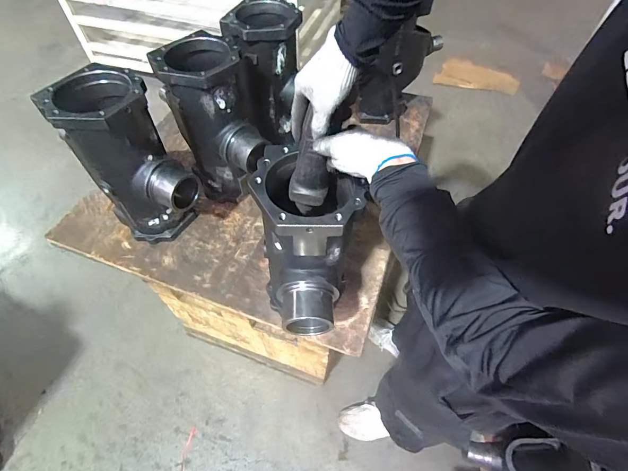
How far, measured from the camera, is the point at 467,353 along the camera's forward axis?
0.904 ft

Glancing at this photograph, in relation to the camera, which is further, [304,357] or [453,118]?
[453,118]

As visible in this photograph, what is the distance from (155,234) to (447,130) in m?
1.71

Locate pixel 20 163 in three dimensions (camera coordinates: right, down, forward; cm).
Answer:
(-173.3, -42.4, 199.3)

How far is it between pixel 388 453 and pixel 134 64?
2595 mm

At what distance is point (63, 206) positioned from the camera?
5.738 feet

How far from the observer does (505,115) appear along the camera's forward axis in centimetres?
211.4

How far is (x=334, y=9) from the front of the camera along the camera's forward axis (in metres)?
2.17

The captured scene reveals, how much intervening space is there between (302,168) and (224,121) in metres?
0.40

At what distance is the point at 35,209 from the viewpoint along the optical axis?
67.59 inches

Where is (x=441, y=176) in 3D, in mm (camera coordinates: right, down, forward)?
(675, -314, 1795)

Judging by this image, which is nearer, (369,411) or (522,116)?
(369,411)

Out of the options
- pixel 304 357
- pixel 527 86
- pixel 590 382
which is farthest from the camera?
pixel 527 86

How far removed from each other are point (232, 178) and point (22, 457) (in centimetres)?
110.3

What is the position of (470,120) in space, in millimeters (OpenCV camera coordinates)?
(953, -701, 2053)

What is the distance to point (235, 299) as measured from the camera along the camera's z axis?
34.53 inches

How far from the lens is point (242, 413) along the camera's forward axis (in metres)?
1.14

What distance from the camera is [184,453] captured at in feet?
3.50

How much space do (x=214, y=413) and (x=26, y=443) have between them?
0.59 meters

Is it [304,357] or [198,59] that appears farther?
[304,357]

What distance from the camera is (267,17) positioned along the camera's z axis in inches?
37.15

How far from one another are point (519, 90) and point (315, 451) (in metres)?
2.43

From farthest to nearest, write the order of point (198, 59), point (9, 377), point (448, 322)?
point (9, 377) → point (198, 59) → point (448, 322)
